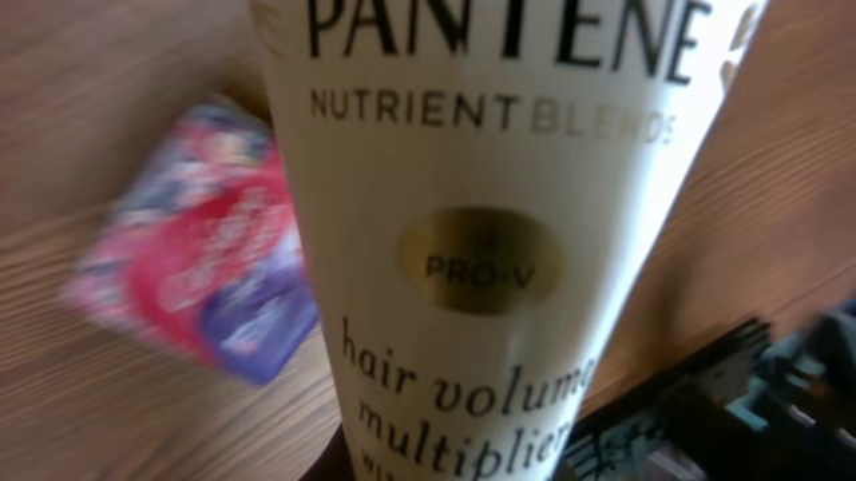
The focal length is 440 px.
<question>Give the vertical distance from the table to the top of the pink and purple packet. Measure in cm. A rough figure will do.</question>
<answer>Its top is 6 centimetres up.</answer>
